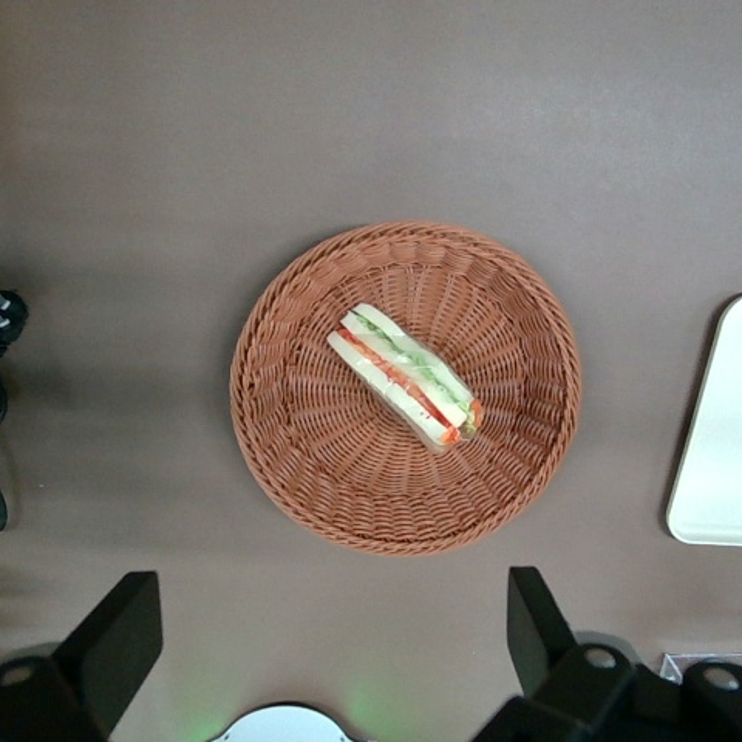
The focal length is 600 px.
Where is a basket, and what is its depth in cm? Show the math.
Pixel: (283, 432)
Endpoints: (229, 388), (580, 388)
Size in the image = 580 - 229 = 351 px
Real size ≈ 29.2 cm
Depth = focal length * real size / size in the image = 600 * 29.2 / 351 = 49.9 cm
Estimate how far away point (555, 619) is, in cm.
12.1
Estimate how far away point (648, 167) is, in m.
0.513
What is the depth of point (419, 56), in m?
0.470
